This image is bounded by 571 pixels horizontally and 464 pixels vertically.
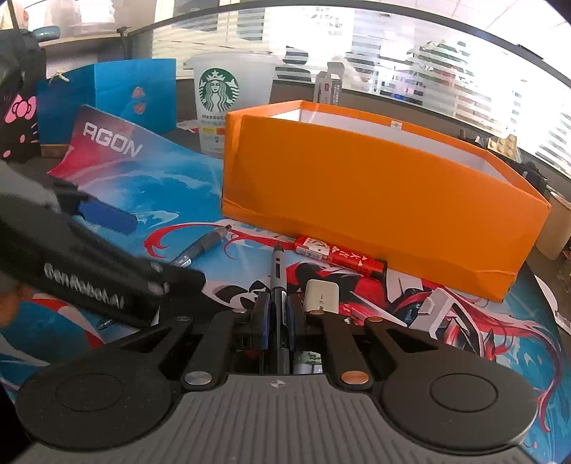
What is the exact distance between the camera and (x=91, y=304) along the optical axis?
8.3 cm

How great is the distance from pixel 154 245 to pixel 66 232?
0.410ft

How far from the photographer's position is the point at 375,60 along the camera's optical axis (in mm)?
436

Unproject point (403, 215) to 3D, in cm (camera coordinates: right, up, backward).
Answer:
(9.5, 1.6, -18.0)

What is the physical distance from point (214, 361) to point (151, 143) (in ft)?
1.458

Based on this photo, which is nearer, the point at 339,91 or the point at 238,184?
the point at 238,184

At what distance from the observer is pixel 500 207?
0.466 ft

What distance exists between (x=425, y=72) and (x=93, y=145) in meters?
0.654

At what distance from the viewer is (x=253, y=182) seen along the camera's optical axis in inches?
8.87

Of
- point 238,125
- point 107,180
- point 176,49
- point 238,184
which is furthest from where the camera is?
point 176,49

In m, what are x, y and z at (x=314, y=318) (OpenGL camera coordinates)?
(0.015, -0.031, -0.097)

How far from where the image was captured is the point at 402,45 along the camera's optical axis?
391mm

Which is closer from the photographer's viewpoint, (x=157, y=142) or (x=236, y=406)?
(x=236, y=406)

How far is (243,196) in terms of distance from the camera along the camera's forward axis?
0.238m

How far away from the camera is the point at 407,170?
16.5 cm

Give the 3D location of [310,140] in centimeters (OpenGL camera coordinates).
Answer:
(2.6, 7.0, -18.6)

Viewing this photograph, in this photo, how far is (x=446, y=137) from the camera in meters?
0.288

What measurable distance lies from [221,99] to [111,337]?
35.4 centimetres

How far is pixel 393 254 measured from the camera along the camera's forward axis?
200mm

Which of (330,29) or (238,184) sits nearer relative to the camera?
(238,184)

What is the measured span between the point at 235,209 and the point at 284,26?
1.698 ft

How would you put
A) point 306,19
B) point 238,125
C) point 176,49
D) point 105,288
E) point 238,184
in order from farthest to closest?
point 176,49, point 306,19, point 238,184, point 238,125, point 105,288

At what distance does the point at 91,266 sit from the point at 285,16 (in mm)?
650
